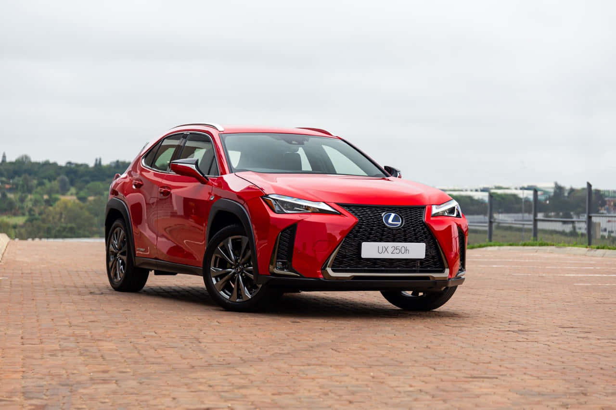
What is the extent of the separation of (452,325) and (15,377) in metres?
3.90

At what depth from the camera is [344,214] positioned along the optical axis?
26.9ft

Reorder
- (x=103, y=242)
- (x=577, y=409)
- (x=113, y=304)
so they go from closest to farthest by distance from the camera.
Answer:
(x=577, y=409)
(x=113, y=304)
(x=103, y=242)

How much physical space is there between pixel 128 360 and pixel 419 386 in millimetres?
1868

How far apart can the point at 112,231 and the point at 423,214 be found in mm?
4402

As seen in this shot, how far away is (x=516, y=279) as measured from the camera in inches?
562

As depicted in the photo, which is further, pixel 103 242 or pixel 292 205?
pixel 103 242

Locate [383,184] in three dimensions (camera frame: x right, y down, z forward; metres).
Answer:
(0.68, -0.19, 8.90)

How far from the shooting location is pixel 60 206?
45406 millimetres

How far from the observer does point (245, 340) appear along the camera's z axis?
7.05m

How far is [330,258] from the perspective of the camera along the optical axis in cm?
818

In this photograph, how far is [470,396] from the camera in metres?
5.17

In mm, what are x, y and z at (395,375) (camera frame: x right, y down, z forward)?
(508, 988, 5711)

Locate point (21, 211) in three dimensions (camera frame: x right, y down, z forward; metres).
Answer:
(-13.46, 0.32, 46.47)

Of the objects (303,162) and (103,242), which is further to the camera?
(103,242)

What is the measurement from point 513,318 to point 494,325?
65cm

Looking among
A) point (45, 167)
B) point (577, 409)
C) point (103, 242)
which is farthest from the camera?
point (45, 167)

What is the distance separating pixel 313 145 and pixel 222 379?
4.78 metres

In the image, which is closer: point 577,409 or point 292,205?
point 577,409

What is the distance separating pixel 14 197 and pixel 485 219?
24.4 m

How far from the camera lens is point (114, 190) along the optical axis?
11.5 metres

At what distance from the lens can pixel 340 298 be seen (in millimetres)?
10852

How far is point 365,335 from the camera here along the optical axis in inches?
292
